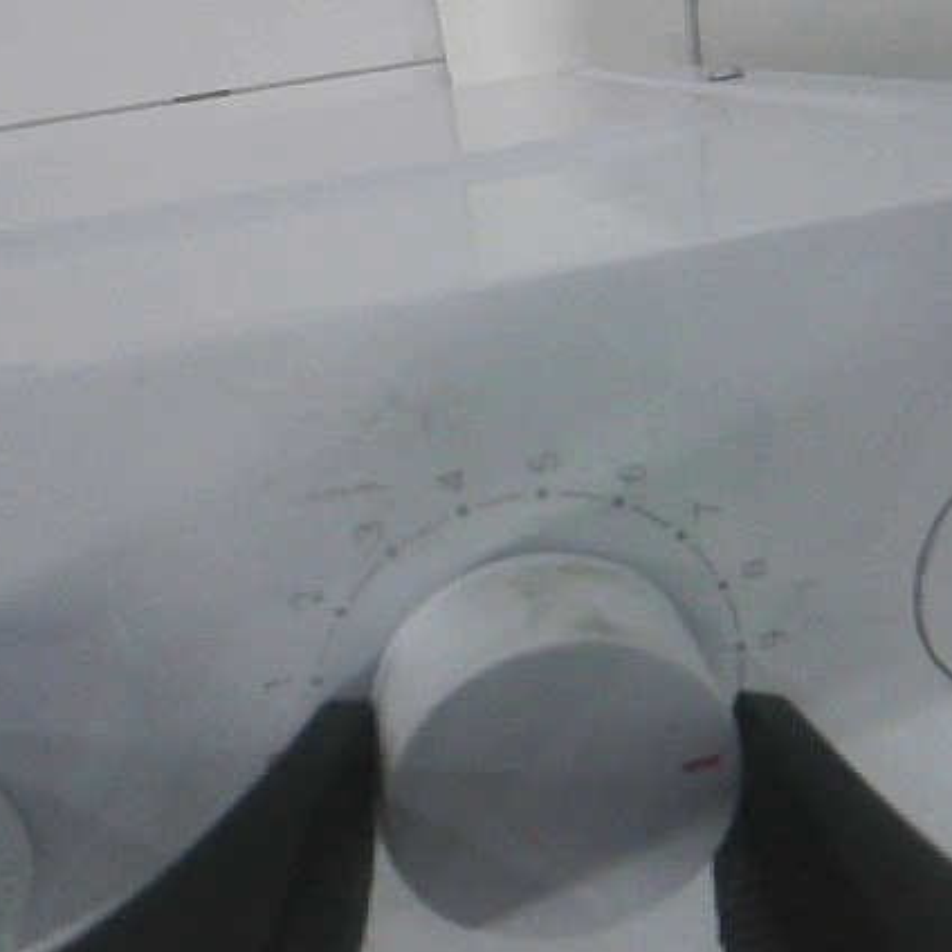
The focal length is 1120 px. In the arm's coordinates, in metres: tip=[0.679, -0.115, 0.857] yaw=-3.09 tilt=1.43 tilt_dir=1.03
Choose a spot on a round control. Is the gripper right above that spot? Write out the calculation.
Round control: pixel (562, 739)
Going straight down, the gripper lands at: (541, 785)
Offset right in the image ≈ -0.003 m
Offset up in the image ≈ 0.014 m
Image right, in the arm's axes = (cos(yaw), sin(yaw)) = (cos(-3.09), sin(-3.09)) = (-0.999, -0.052)
Image up, in the arm's axes = (-sin(yaw), cos(yaw)) = (0.052, -0.999)
Move = offset right × image right + offset up × image up = -0.003 × (-0.999, -0.052) + 0.014 × (0.052, -0.999) = (0.004, -0.014) m
Goal = tip + move = (0.679, -0.115) + (0.004, -0.014) = (0.683, -0.129) m
Distance to move = √(0.004² + (-0.014)²) = 0.015 m
Lined up (within 0.02 m)? 0.015 < 0.02, so yes
